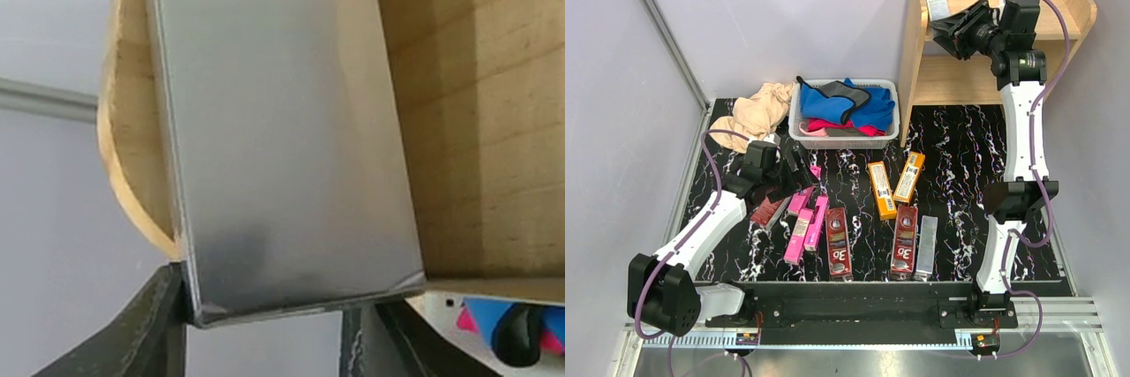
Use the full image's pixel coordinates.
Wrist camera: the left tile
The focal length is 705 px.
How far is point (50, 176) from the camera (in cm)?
87.4
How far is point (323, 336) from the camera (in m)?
1.00
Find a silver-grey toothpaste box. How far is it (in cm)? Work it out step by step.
Position in the image: (263, 25)
Opposite edges: (152, 45), (379, 8)
Span in pixels = √((379 - 152)² + (45 - 8)²) = 230 px
Physical span ≈ 3.9 cm
Distance = focal length × physical span / span in pixels = 705 × 3.9 / 230 = 12.0 cm
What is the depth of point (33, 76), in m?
0.83
